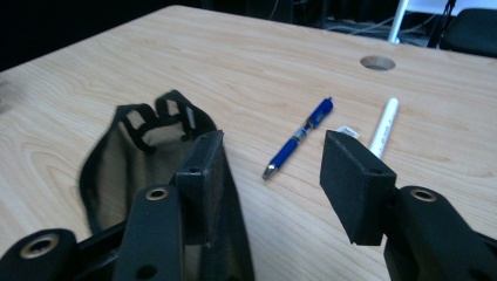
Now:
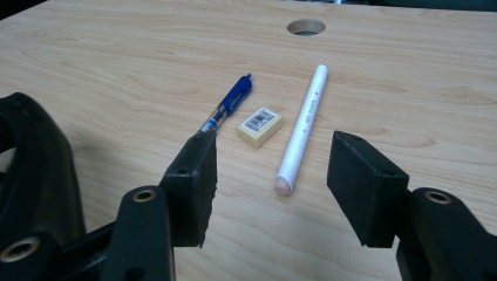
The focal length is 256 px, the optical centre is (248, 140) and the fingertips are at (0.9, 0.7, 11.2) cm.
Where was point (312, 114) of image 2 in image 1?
[386, 137]
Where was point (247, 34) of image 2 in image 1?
[325, 63]
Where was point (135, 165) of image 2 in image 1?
[240, 154]
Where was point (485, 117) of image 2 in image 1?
out of view
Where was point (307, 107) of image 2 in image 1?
[382, 131]
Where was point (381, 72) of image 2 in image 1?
[446, 110]
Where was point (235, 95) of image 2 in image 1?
[319, 112]
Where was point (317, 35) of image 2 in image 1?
[387, 71]
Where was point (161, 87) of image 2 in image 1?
[255, 97]
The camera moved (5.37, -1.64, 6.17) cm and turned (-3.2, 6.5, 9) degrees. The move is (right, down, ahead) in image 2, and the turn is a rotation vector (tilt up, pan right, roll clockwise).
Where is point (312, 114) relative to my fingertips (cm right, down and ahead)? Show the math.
Match in image 1: (386, 137)
Lens distortion: small
Without the rotation = (386, 137) rotated by (3.2, -6.5, -9) degrees = (348, 105)
Shift in x = 348 − 312 = 36 px
Pixels from centre = 348 − 248 = 100 px
Depth = (focal length × move right − pixels from centre × move ahead) / shift = (256 × 5.37 − 100 × 6.17) / 36 = (1374.72 − 617) / 36 = 757.72 / 36 = 21.0 cm
Right of the camera = (x − centre x) × depth / focal length = (312 − 248) × 21.0 / 256 = 5.2 cm
Down from the camera = (y − centre y) × depth / focal length = (114 − 140) × 21.0 / 256 = -2.1 cm
From the fingertips = (right, down, depth) − fingertips = (5.2, -2.1, 21.0) − (0.9, 0.7, 11.2) = (4.3, -2.8, 9.8) cm
Would the fingertips close on that exact spot? no
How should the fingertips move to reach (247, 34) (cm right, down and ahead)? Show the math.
Match in image 1: (325, 63)
Lens distortion: small
Without the rotation = (325, 63) rotated by (3.2, -6.5, -9) degrees = (282, 40)
Shift in x = 282 − 247 = 35 px
Pixels from centre = 282 − 248 = 34 px
Depth = (focal length × move right − pixels from centre × move ahead) / shift = (256 × 5.37 − 34 × 6.17) / 35 = (1374.72 − 209.78) / 35 = 1164.94 / 35 = 33.3 cm
Right of the camera ≈ 0.0 cm
Down from the camera ≈ -13.9 cm
From the fingertips = (right, down, depth) − fingertips = (0.0, -13.9, 33.3) − (0.9, 0.7, 11.2) = (-0.9, -14.6, 22.1) cm
Would the fingertips close on that exact spot? no
